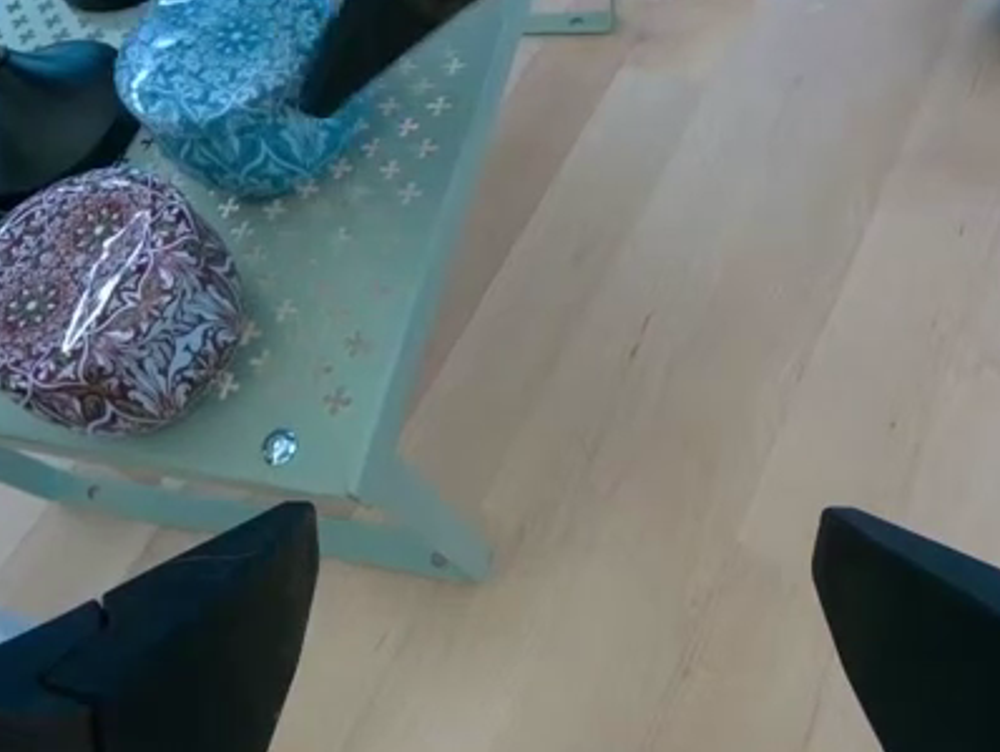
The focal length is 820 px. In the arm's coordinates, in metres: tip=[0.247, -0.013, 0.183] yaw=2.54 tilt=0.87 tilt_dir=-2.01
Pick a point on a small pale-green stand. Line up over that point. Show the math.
Small pale-green stand: pixel (393, 265)
Spot straight below the gripper: (623, 727)
Gap right in the picture ~ -0.047 m
Gap up in the picture ~ 0.101 m
Picture right, in the arm's axes = (cos(yaw), sin(yaw)) = (cos(2.54), sin(2.54)) = (-0.824, 0.566)
Picture up, in the arm's axes = (-sin(yaw), cos(yaw)) = (-0.566, -0.824)
Move = gap right * picture right + gap up * picture up = -0.047 * (-0.824, 0.566) + 0.101 * (-0.566, -0.824) = (-0.018, -0.110) m
Goal = tip + move = (0.247, -0.013) + (-0.018, -0.110) = (0.229, -0.123) m
Length of the move = sqrt((-0.018)**2 + (-0.110)**2) = 0.111 m
Already lined up (within 0.02 m)? 0.111 >= 0.02, so no
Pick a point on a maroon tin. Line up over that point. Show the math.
Maroon tin: pixel (99, 298)
Spot straight below the gripper: (623, 727)
Gap right in the picture ~ -0.102 m
Gap up in the picture ~ 0.069 m
Picture right, in the arm's axes = (cos(yaw), sin(yaw)) = (cos(2.54), sin(2.54)) = (-0.824, 0.566)
Picture up, in the arm's axes = (-sin(yaw), cos(yaw)) = (-0.566, -0.824)
Move = gap right * picture right + gap up * picture up = -0.102 * (-0.824, 0.566) + 0.069 * (-0.566, -0.824) = (0.045, -0.115) m
Goal = tip + move = (0.247, -0.013) + (0.045, -0.115) = (0.292, -0.128) m
Length of the move = sqrt(0.045**2 + (-0.115)**2) = 0.123 m
Already lined up (within 0.02 m)? 0.123 >= 0.02, so no
